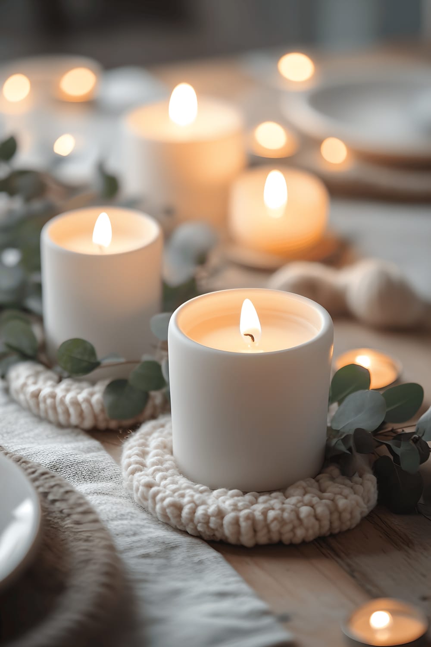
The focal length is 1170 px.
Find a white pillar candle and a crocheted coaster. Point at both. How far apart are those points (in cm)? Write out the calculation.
White pillar candle: at (249, 388), depth ≈ 55.8 cm
Crocheted coaster: at (239, 507), depth ≈ 56.2 cm
Difference in the image plane ≈ 5.7 cm
Depth difference = 56.2 - 55.8 = 0.4 cm
Distance = √(difference in the image plane² + depth difference²) = √(5.7² + 0.4²) = 5.7 cm
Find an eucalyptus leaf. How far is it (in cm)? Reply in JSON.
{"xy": [397, 486], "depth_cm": 59.0}
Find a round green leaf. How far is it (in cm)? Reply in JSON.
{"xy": [360, 412], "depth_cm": 58.9}
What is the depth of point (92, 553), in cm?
53.2
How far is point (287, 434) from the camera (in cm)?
57.2
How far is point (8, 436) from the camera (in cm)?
65.3
